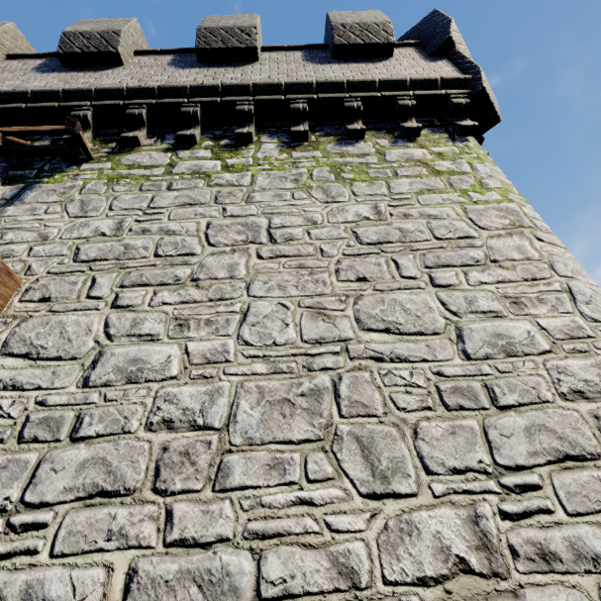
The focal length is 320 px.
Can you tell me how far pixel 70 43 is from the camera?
683cm

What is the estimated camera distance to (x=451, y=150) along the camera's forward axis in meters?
5.42

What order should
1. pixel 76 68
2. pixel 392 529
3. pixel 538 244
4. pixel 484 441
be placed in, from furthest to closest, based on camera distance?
pixel 76 68 > pixel 538 244 > pixel 484 441 > pixel 392 529

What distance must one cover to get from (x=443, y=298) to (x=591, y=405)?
4.84 feet

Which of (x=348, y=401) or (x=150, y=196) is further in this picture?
(x=150, y=196)

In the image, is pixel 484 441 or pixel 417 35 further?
pixel 417 35

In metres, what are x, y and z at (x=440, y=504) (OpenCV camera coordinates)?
(0.99, 1.44, 2.26)

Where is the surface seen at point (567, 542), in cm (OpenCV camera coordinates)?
(177, 160, 213)

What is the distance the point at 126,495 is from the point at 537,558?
282 cm

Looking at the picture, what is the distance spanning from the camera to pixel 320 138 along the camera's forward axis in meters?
5.77

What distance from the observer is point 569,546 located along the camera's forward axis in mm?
2114

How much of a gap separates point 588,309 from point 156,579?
4.44 meters

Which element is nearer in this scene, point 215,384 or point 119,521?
point 119,521

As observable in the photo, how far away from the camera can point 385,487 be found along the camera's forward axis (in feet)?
7.62

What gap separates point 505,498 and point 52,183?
6757 millimetres

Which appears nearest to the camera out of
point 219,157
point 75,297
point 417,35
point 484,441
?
point 484,441

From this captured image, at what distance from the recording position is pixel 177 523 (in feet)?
7.18

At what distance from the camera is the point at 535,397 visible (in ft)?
8.99

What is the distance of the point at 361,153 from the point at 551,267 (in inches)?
129

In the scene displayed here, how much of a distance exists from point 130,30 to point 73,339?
26.4 ft

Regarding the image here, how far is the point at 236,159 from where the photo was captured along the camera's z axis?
17.4ft

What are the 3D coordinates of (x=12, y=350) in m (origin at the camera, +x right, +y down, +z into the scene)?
(-2.81, 0.48, 3.05)

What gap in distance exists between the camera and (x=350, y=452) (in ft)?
8.10
